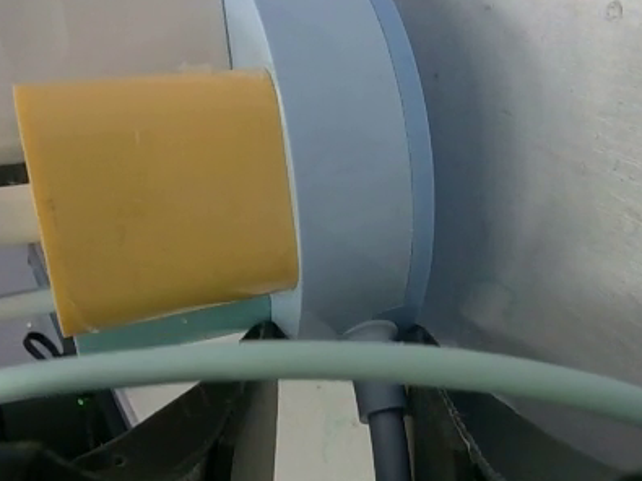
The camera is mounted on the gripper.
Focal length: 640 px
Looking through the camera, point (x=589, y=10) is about 11.9cm away.
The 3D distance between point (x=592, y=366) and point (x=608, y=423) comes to 1.1cm.
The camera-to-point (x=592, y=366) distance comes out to 12.3cm.
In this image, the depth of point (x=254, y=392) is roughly 11.0cm.
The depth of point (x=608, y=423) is 11.8cm.
